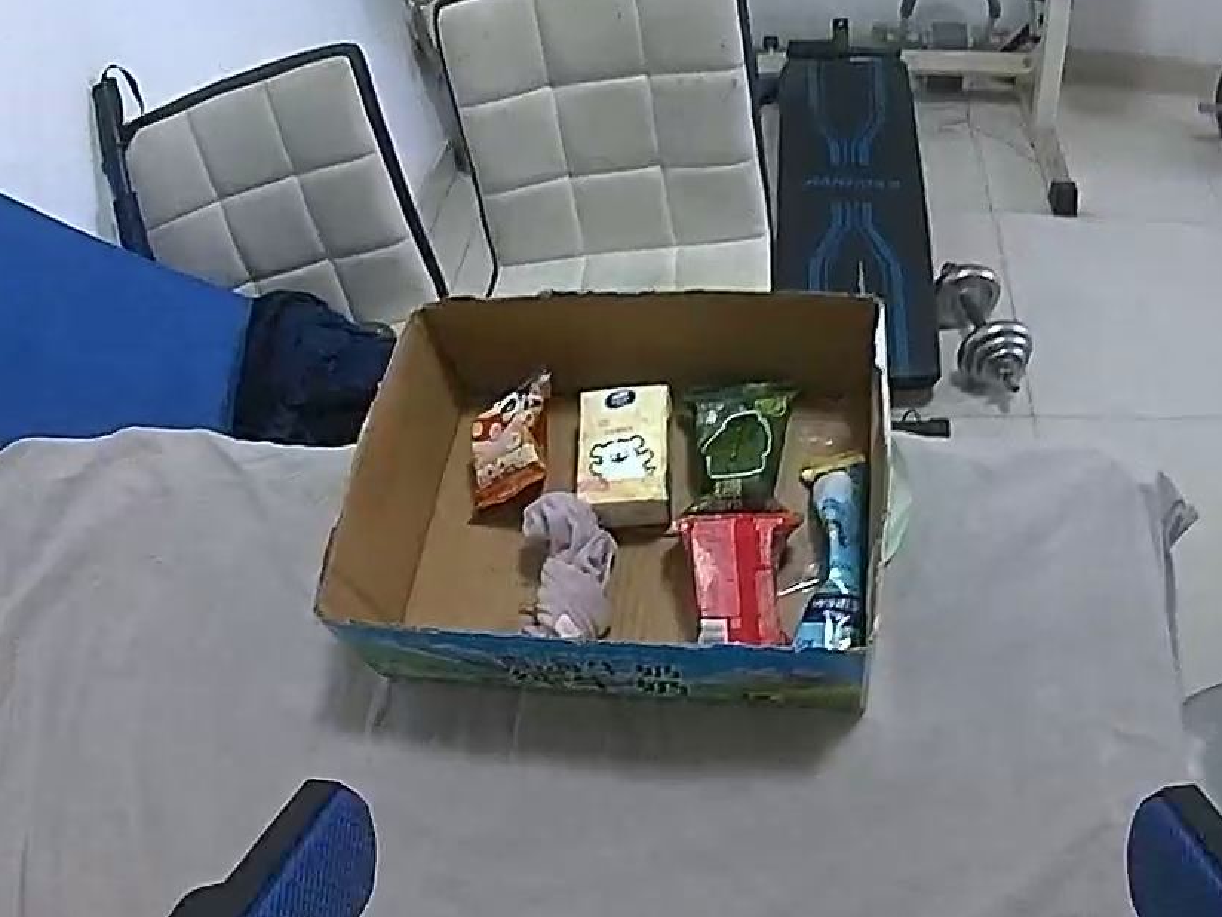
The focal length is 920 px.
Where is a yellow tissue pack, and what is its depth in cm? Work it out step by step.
Position in the image: (626, 438)
Opposite edges: (623, 386), (623, 524)
Span in pixels = 524 - 386 = 138 px
Physical span: about 9.7 cm
Depth = focal length * physical span / span in pixels = 920 * 9.7 / 138 = 64.7 cm
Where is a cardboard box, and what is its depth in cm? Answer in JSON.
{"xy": [378, 502], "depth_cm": 57.0}
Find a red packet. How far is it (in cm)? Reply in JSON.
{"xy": [734, 579], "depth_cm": 55.1}
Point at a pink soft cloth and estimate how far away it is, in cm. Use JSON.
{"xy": [571, 572], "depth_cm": 56.5}
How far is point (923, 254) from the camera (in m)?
1.565
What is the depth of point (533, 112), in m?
1.056
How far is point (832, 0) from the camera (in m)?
1.895
